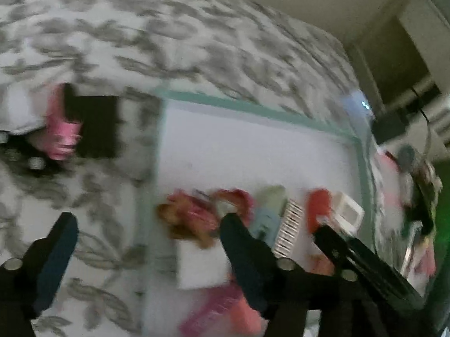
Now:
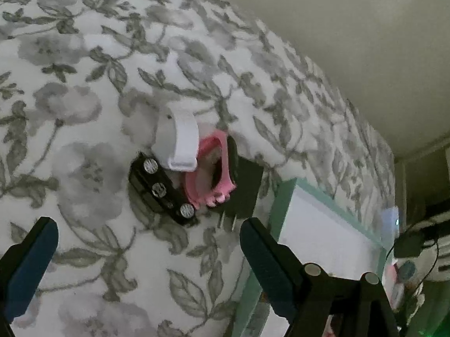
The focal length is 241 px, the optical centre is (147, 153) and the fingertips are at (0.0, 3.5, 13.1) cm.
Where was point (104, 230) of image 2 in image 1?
out of view
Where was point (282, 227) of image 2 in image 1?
[162, 146]
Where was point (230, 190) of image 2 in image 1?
[75, 130]
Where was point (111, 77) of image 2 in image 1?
out of view
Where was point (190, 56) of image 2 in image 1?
[44, 34]
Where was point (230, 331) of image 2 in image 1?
[146, 278]
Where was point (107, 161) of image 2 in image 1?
out of view
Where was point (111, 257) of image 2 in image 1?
[7, 227]
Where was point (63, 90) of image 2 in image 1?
out of view
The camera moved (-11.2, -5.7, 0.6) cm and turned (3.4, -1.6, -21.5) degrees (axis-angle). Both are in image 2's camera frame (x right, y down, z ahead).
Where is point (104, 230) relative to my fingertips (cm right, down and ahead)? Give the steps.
Match in image 1: out of view, so can't triangulate
Estimated depth: about 18.7 cm
Right of the camera: about -3.5 cm
Down from the camera: about 6.3 cm
From the fingertips = (right, down, depth) - fingertips = (-3.5, 6.3, 18.7) - (0.0, 3.5, 13.1) = (-3.5, 2.8, 5.6) cm
Between the fingers? no
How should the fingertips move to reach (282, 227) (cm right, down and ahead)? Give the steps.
Match in image 1: (162, 146)
Lens distortion: too large to triangulate
Estimated depth: about 19.0 cm
Right of the camera: about 12.5 cm
Down from the camera: about 6.8 cm
From the fingertips = (right, down, depth) - fingertips = (12.5, 6.8, 19.0) - (0.0, 3.5, 13.1) = (12.5, 3.3, 5.9) cm
Between the fingers? no
